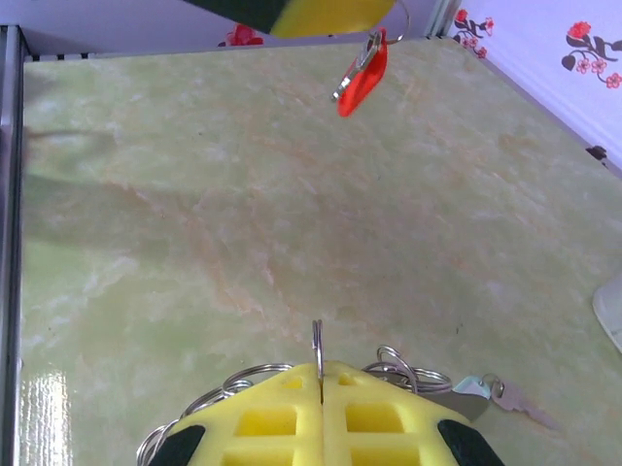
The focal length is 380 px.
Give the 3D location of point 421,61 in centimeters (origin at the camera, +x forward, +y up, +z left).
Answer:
(64.6, 29.6, -18.5)

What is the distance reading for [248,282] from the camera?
332 millimetres

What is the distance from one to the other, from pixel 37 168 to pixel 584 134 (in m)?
0.73

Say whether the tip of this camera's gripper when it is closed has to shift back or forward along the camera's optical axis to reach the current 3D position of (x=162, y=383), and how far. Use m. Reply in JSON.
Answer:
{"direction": "forward", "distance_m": 0.178}

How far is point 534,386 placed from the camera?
31.3 cm

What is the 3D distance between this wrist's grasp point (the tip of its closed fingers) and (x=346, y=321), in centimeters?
23.6

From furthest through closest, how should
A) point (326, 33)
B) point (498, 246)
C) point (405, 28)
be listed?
1. point (405, 28)
2. point (498, 246)
3. point (326, 33)

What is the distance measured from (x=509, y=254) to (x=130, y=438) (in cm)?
38.0

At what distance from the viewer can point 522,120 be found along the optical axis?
0.57 m

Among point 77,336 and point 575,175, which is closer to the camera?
point 77,336

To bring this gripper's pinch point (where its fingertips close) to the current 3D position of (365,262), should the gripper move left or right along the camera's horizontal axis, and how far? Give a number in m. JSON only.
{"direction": "right", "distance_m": 0.048}

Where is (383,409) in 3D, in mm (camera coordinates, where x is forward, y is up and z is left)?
(71, -33, -13)

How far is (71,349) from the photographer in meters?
0.28

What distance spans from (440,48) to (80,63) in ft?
1.93

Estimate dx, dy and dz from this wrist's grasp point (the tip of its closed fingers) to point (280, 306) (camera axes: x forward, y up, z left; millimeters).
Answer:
(230, -25, 30)

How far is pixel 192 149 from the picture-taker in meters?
0.43

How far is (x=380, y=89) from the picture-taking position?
56.6 centimetres

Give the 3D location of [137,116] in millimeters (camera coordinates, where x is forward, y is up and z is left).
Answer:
(445, 138, 208)

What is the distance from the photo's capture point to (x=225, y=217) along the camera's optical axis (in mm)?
372

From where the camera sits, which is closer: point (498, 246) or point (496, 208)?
point (498, 246)

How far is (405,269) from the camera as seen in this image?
36.8cm

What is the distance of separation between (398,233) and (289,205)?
0.12m

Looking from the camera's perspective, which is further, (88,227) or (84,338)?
(88,227)

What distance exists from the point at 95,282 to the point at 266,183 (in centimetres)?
18.9

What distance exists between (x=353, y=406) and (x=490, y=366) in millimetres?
296

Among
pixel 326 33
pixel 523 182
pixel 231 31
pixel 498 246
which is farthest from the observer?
pixel 231 31

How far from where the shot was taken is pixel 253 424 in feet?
0.24
